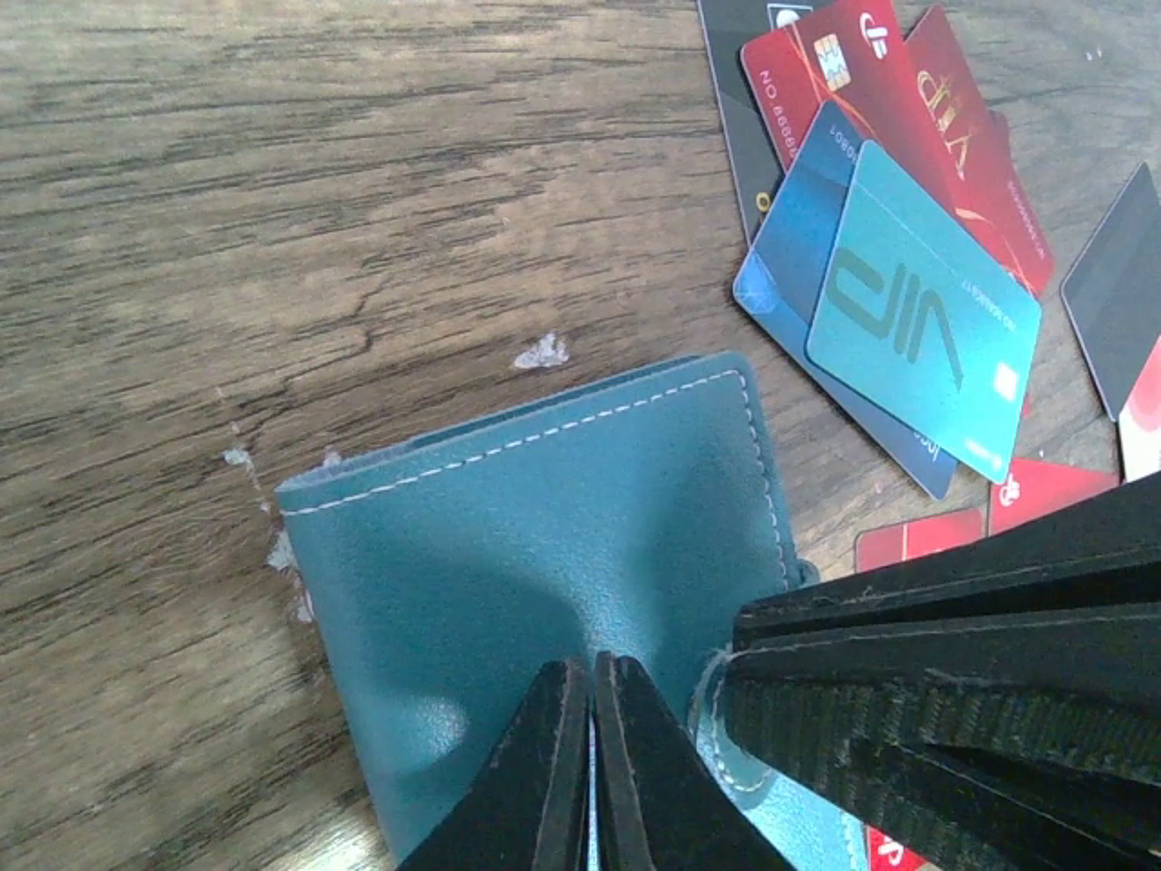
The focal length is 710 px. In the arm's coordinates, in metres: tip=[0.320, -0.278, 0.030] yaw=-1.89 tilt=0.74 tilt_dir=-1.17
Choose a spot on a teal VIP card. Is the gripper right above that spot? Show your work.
Teal VIP card: at (926, 327)
Going straight down, the gripper lands at: (581, 695)
Gap right in the image ≈ 0.109 m
Gap up in the image ≈ 0.065 m
Image right, in the arm's axes = (cos(yaw), sin(yaw)) = (cos(-1.89), sin(-1.89)) = (-0.314, -0.949)
Image up, in the arm's axes = (-sin(yaw), cos(yaw)) = (0.949, -0.314)
Move = gap right · image right + gap up · image up = 0.109 · (-0.314, -0.949) + 0.065 · (0.949, -0.314) = (0.027, -0.124) m
Target = tip + move = (0.320, -0.278) + (0.027, -0.124) = (0.347, -0.402) m
Length of the move = √(0.027² + (-0.124)²) = 0.127 m
Lined up (within 0.02 m)? 0.127 ≥ 0.02, so no
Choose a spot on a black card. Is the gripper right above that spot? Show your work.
Black card: at (1111, 289)
Going straight down, the gripper lands at: (581, 695)
Gap right in the image ≈ 0.224 m
Gap up in the image ≈ 0.089 m
Image right, in the arm's axes = (cos(yaw), sin(yaw)) = (cos(-1.89), sin(-1.89)) = (-0.314, -0.949)
Image up, in the arm's axes = (-sin(yaw), cos(yaw)) = (0.949, -0.314)
Move = gap right · image right + gap up · image up = 0.224 · (-0.314, -0.949) + 0.089 · (0.949, -0.314) = (0.014, -0.241) m
Target = tip + move = (0.320, -0.278) + (0.014, -0.241) = (0.334, -0.519) m
Length of the move = √(0.014² + (-0.241)²) = 0.241 m
Lined up (within 0.02 m)? 0.241 ≥ 0.02, so no
